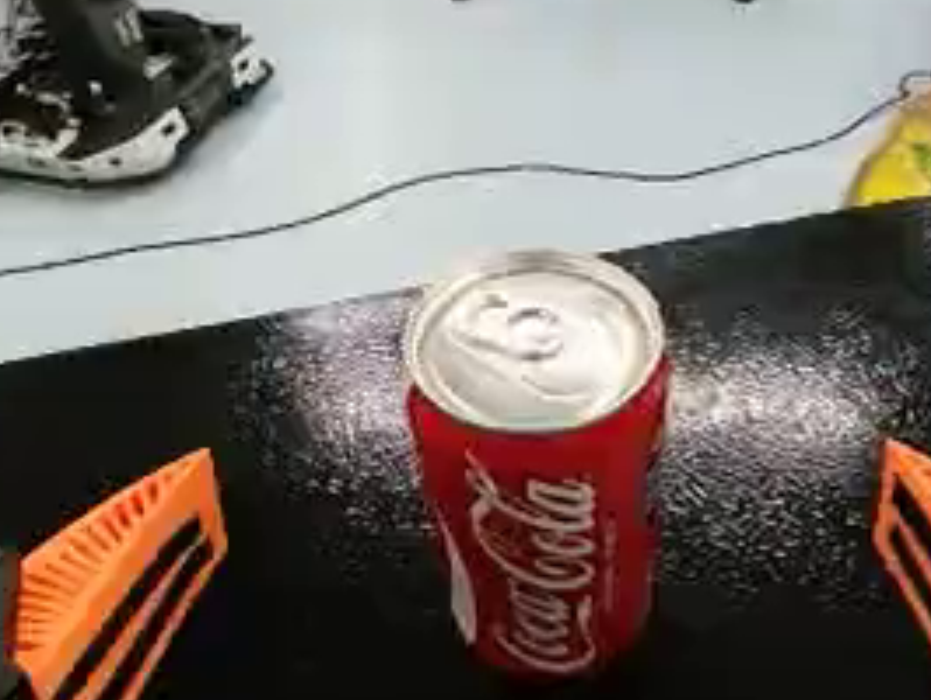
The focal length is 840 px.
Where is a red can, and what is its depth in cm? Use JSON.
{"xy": [533, 355], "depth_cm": 16.8}
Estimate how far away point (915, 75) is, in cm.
213.2
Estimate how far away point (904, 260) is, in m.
0.34
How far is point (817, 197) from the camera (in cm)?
175.6
